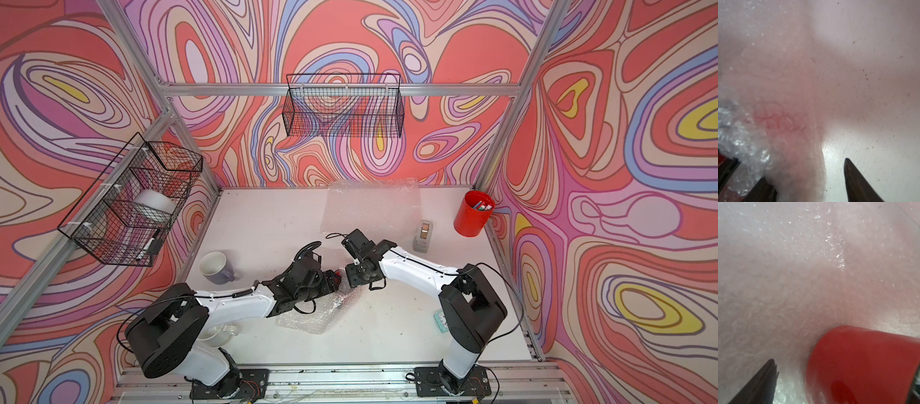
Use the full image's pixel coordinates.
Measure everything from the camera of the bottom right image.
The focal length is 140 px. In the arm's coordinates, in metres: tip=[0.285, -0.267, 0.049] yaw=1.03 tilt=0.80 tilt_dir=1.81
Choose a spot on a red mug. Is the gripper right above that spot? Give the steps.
Red mug: pixel (861, 360)
Spot straight below the gripper: (801, 352)
Offset right in the picture: about 0.014 m
Offset up in the picture: about 0.007 m, after correcting for the viewing angle (in raw pixels, the point is below the landing spot)
Picture right, in the arm's axes = (cos(yaw), sin(yaw)) = (cos(1.03), sin(1.03)) = (0.515, 0.857)
Picture up, in the arm's axes = (-sin(yaw), cos(yaw)) = (-0.857, 0.515)
Move = offset right * picture right + offset up * picture up = 0.014 * (0.515, 0.857) + 0.007 * (-0.857, 0.515) = (0.001, 0.016) m
New position = tip + move = (0.285, -0.267) + (0.001, 0.016) = (0.286, -0.251) m
Distance to move = sqrt(0.001^2 + 0.016^2) = 0.016 m
Lined up (within 0.02 m)? 0.016 < 0.02, so yes
